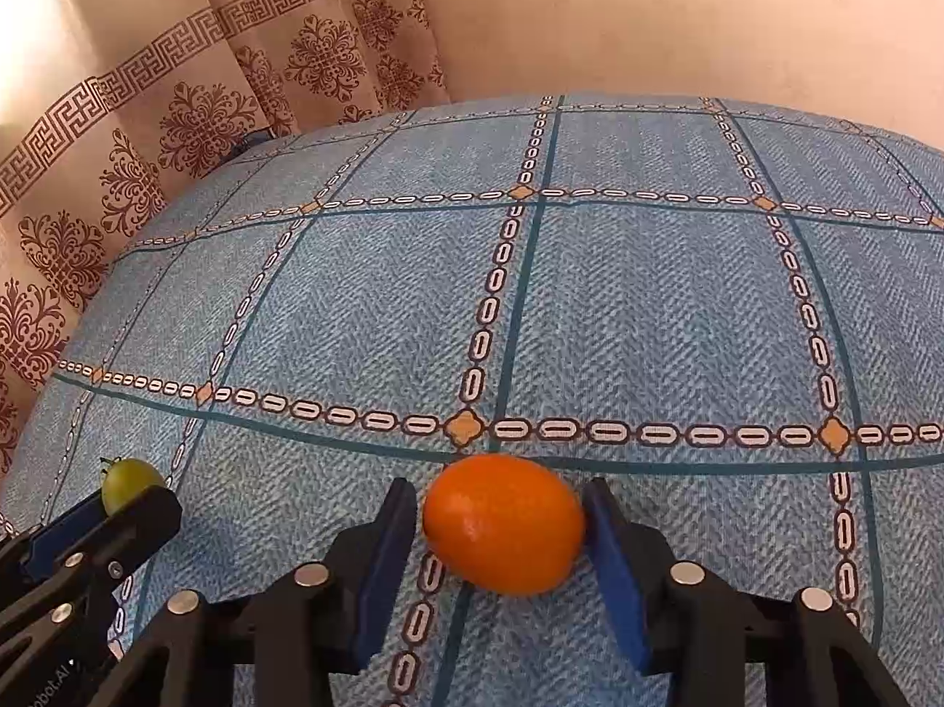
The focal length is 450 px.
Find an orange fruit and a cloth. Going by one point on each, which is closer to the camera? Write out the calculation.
Orange fruit: pixel (502, 519), depth ≈ 9.8 cm
Cloth: pixel (809, 343), depth ≈ 13.5 cm
Comparison: 9.8 < 13.5
Closer to the camera: orange fruit
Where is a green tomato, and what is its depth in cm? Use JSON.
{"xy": [126, 477], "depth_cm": 11.4}
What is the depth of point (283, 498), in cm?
14.2
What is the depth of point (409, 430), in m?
0.150
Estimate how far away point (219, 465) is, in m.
0.152
